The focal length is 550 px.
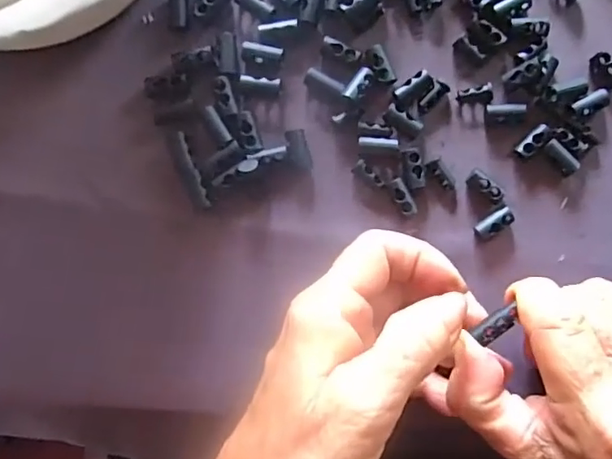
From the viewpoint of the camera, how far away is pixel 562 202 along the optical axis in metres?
0.242

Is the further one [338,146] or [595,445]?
[338,146]

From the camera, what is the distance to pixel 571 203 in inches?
9.51

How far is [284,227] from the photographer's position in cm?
25.6

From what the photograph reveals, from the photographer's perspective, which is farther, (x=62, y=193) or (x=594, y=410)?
(x=62, y=193)

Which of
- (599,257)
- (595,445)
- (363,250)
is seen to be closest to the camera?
(595,445)

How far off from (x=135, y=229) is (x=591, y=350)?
0.644 feet

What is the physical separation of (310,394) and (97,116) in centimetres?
15.8

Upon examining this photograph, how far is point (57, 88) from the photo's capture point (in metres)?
0.257

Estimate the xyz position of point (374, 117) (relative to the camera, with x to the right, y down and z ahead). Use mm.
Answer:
(32, -52, 247)

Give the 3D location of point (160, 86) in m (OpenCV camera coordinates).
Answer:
(-0.063, -0.063, 0.249)

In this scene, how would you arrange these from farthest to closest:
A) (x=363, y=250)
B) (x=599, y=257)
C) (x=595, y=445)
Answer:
(x=599, y=257) → (x=363, y=250) → (x=595, y=445)

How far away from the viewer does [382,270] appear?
21.6 cm

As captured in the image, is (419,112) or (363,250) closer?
(363,250)

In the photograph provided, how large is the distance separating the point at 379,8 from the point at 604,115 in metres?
0.117

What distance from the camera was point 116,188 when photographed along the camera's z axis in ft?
0.848

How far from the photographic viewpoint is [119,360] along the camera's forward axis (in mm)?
262

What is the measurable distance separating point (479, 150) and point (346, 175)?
0.207 ft

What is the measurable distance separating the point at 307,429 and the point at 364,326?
0.043m

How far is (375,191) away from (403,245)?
3.9 centimetres

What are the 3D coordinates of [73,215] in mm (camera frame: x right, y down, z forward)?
(-101, -7, 260)

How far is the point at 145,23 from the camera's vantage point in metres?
0.250

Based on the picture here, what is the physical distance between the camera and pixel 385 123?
0.246 meters
